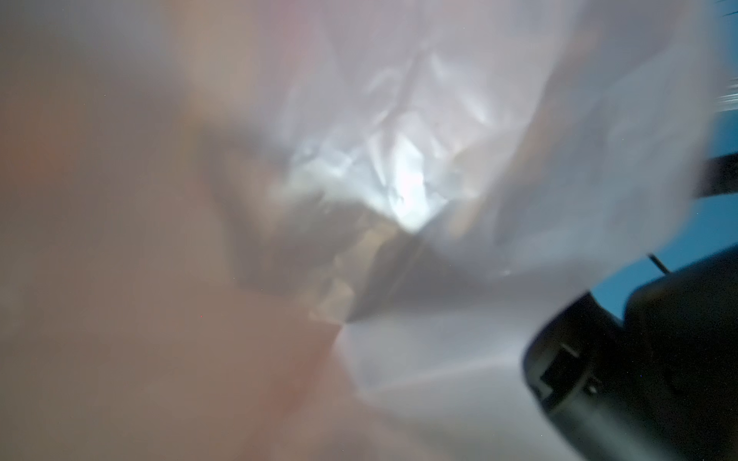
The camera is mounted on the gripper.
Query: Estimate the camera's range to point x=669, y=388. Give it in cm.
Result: ~7.7 centimetres
